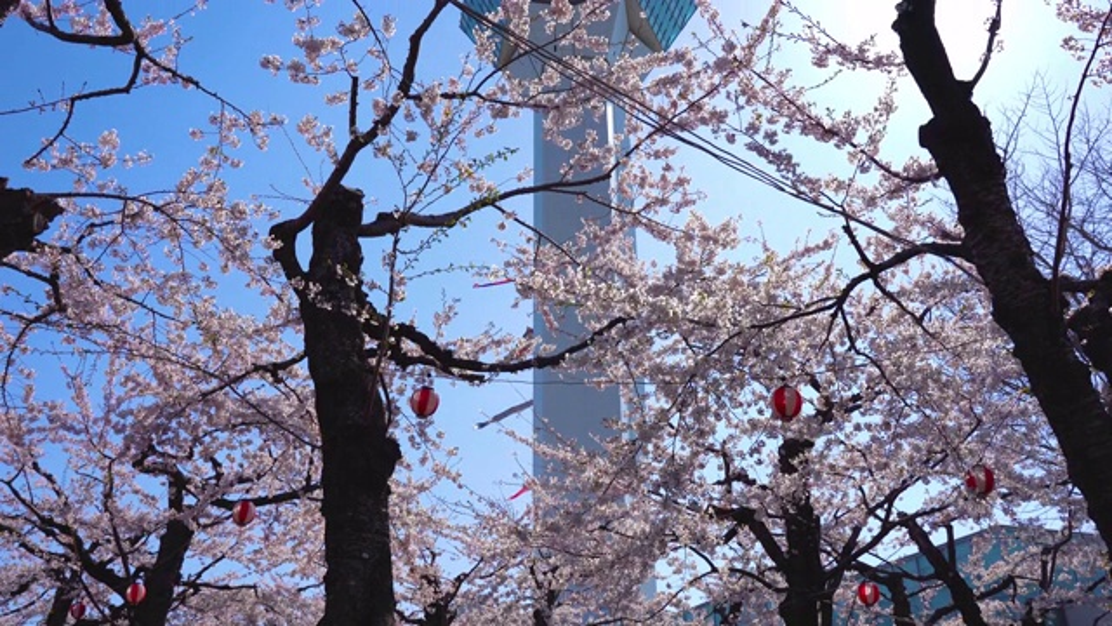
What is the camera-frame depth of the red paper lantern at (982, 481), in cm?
564.5
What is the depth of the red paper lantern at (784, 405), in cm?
538.3
